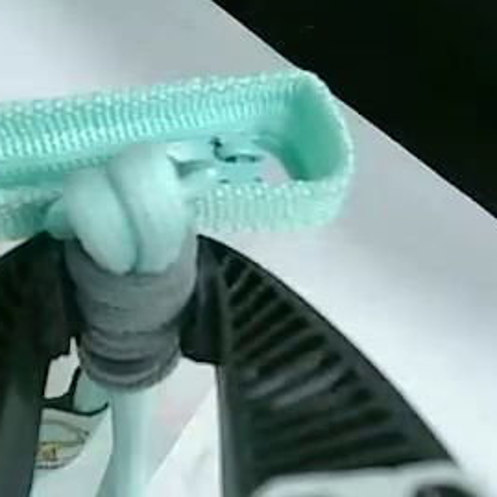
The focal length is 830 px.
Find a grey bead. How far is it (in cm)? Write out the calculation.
Position in the image: (124, 333)
Edge pixels: (80, 317), (185, 310)
Apparent size = √((185 - 80)² + (317 - 310)²) = 105 px
Physical size ≈ 1.5 cm
Depth = focal length × physical size / apparent size = 830 × 1.5 / 105 = 11.9 cm
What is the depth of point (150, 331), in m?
0.123
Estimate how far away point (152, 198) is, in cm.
12.0
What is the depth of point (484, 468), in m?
0.366
